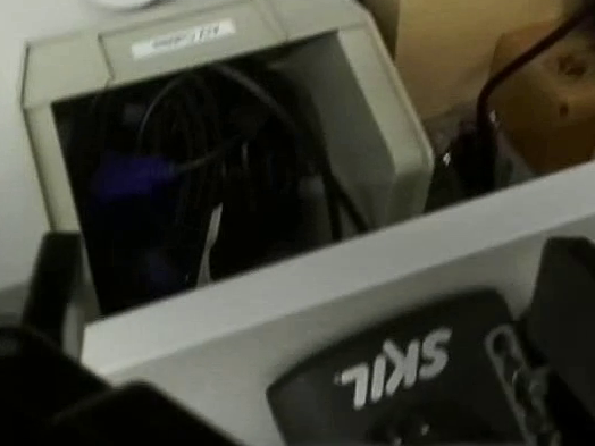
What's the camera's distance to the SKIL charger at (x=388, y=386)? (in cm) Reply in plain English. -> Estimated at 28.6 centimeters.
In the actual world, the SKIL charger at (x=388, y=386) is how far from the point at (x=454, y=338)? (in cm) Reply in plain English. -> Somewhere around 2.7 centimeters.
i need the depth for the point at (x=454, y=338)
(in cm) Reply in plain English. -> 29.1 centimeters, roughly.
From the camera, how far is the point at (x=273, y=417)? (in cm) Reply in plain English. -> It's 30.0 centimeters away.
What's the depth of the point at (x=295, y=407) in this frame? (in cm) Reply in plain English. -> Its depth is about 28.3 centimeters.
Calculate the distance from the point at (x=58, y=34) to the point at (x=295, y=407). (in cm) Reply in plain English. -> Looks like 30.3 centimeters.
